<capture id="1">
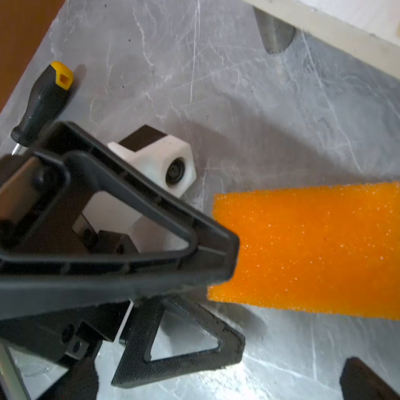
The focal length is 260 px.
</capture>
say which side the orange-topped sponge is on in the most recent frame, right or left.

Right.

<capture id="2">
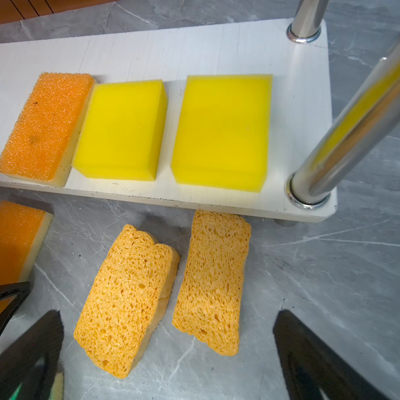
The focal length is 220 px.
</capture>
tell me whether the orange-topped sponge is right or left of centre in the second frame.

Left.

